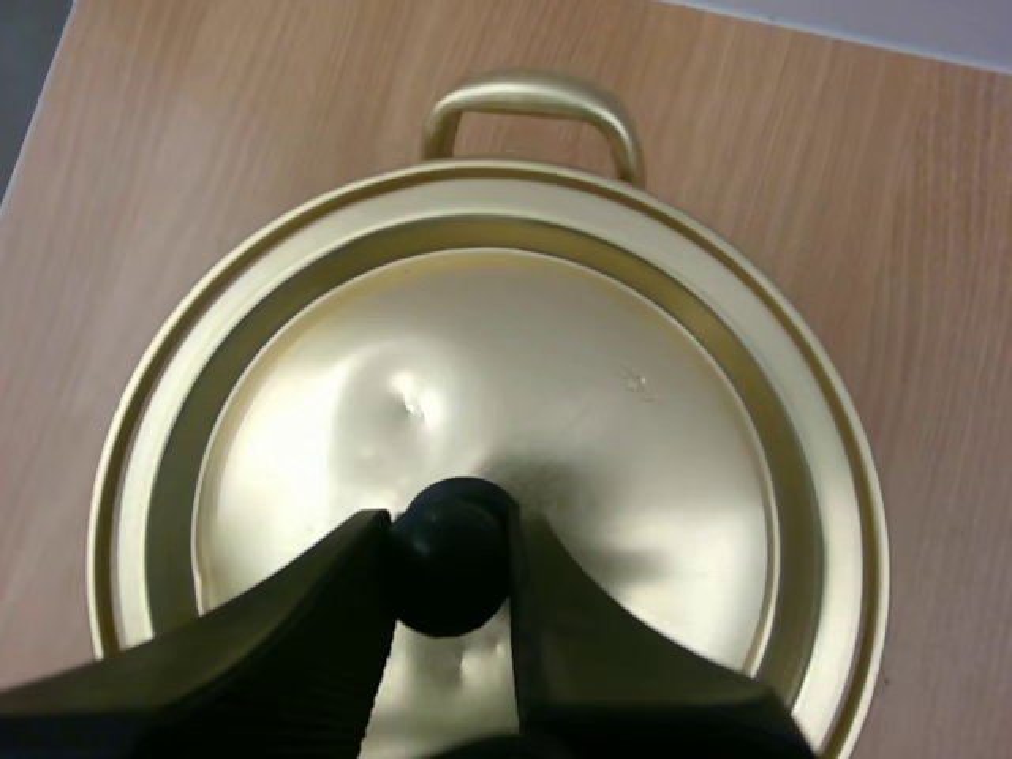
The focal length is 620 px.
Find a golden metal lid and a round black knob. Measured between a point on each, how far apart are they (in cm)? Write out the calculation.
Golden metal lid: at (633, 396), depth ≈ 14.0 cm
Round black knob: at (451, 557), depth ≈ 11.5 cm
Offset in the image plane ≈ 4.9 cm
Depth offset = 14.0 − 11.5 = 2.5 cm
Straight-line distance = √(offset in the image plane² + depth offset²) = √(4.9² + 2.5²) = 5.5 cm
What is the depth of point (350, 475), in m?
0.14
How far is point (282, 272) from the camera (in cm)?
14.4
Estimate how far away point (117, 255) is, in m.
0.24
